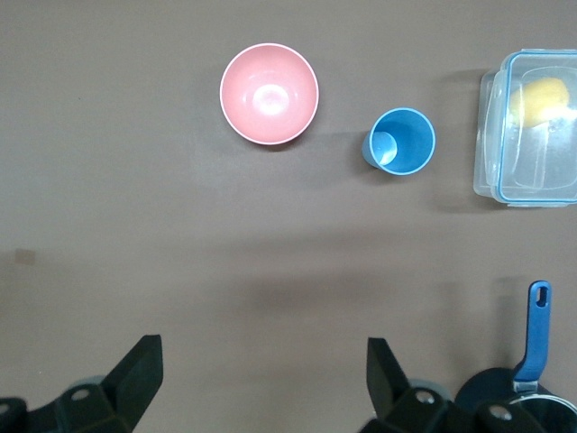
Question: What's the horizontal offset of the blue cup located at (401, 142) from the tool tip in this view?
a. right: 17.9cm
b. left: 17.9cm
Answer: a. right: 17.9cm

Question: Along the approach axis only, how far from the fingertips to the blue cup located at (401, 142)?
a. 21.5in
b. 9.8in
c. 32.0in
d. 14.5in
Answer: d. 14.5in

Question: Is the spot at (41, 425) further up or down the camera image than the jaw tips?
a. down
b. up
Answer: a. down

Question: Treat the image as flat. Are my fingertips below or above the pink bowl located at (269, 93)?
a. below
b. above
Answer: a. below

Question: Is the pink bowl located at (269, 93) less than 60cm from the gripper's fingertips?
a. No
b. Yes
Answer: b. Yes

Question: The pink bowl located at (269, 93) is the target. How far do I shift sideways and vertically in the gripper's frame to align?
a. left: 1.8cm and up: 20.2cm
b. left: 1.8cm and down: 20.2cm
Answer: a. left: 1.8cm and up: 20.2cm

